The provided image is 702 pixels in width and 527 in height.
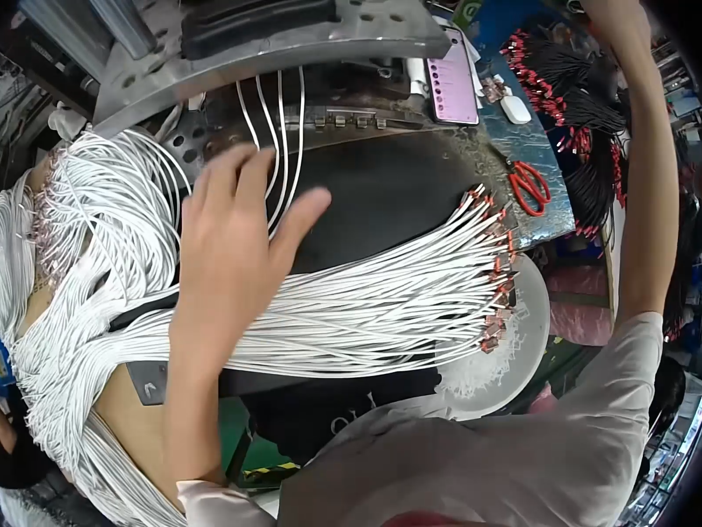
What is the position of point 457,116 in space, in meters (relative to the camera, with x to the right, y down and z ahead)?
(0.147, -0.198, 0.306)

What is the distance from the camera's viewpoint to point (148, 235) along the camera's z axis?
0.198m

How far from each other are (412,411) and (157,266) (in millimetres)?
488

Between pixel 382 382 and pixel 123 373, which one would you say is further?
pixel 382 382

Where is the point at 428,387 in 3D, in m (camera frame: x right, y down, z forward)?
(0.168, 0.259, 0.513)

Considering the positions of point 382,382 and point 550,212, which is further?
point 382,382

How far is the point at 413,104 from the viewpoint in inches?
12.38

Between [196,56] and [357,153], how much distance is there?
0.719 ft

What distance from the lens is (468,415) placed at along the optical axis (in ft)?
2.265

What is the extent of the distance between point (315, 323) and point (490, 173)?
0.989 feet

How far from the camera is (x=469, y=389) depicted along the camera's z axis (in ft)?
2.505

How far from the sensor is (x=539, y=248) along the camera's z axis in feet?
3.508

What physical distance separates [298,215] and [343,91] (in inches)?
8.50

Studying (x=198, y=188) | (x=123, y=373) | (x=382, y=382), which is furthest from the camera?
(x=382, y=382)

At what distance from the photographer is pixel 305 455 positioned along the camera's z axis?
1.524ft

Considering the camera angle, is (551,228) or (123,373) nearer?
(123,373)

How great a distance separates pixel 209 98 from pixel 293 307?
0.283 m

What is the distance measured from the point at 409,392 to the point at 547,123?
68.7 centimetres

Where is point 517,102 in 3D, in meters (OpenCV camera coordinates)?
(0.279, -0.266, 0.323)

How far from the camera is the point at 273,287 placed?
0.186m

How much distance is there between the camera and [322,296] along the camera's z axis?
268 millimetres

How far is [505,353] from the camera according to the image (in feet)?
2.551

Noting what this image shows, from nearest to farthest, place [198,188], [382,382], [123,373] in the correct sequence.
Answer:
[198,188] → [123,373] → [382,382]
